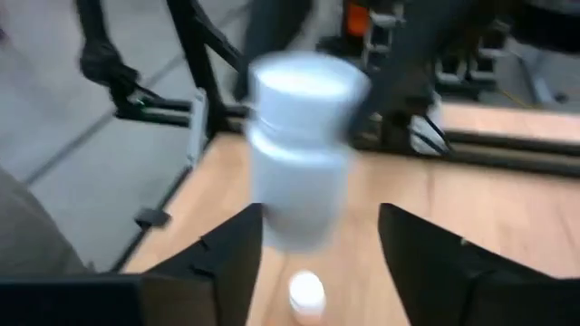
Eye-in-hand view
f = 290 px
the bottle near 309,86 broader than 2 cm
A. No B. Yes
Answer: B.
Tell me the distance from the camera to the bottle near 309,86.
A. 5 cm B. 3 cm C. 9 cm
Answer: C.
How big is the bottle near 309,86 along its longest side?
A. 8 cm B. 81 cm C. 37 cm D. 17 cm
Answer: A.
